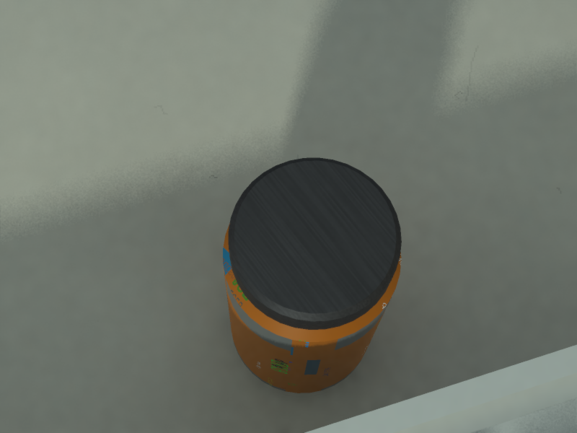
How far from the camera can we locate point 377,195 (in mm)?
308

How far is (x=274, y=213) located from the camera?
30.4 cm

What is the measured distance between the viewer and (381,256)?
0.30m

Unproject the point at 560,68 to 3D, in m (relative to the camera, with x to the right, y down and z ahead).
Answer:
(0.135, -0.073, 0.465)

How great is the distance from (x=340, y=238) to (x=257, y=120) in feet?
0.53

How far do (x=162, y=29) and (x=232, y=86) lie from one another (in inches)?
1.86

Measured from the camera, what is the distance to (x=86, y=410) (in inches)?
15.75

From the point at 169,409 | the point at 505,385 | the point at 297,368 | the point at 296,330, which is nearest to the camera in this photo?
the point at 505,385

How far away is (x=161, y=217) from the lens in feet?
1.42

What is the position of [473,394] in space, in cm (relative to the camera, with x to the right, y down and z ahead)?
(5.6, 5.4, 28.7)

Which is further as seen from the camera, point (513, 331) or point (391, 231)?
point (513, 331)

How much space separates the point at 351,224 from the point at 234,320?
7.4cm

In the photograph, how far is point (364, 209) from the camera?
1.003 feet

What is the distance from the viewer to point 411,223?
43.4cm

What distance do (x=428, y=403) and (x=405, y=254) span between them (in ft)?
0.49

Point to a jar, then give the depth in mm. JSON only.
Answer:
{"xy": [309, 271], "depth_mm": 298}

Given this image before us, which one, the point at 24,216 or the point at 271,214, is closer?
the point at 271,214

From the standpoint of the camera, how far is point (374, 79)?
18.12 inches
